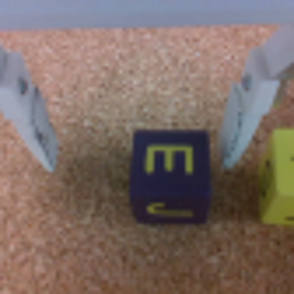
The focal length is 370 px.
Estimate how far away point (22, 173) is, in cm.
20.4
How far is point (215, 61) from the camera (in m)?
0.242
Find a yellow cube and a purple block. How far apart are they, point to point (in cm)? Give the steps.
Yellow cube: at (278, 166), depth ≈ 16.0 cm
Purple block: at (169, 183), depth ≈ 15.9 cm
Gap across the image ≈ 4.7 cm
Depth gap = 16.0 - 15.9 = 0.1 cm
Distance = √(gap across the image² + depth gap²) = √(4.7² + 0.1²) = 4.7 cm
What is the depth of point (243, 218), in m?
0.185
